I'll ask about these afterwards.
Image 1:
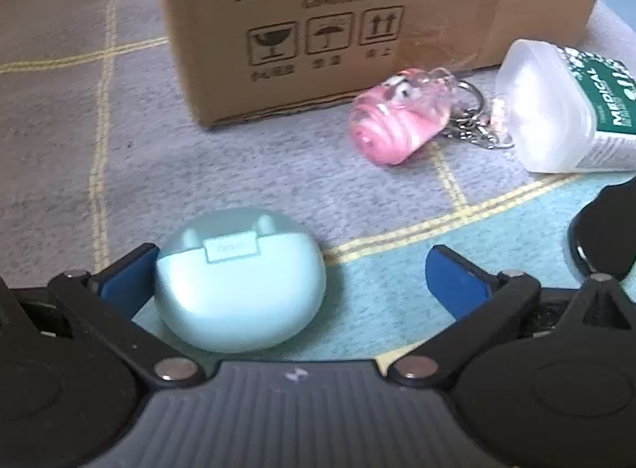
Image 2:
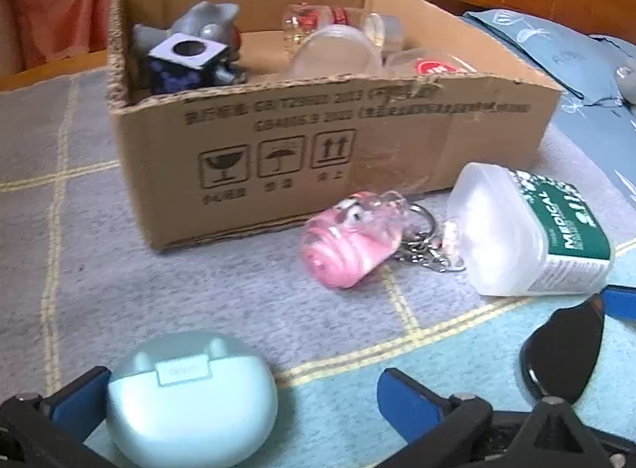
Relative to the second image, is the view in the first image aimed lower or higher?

lower

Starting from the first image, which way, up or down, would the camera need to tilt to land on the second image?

up

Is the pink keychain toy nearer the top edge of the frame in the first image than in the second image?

yes

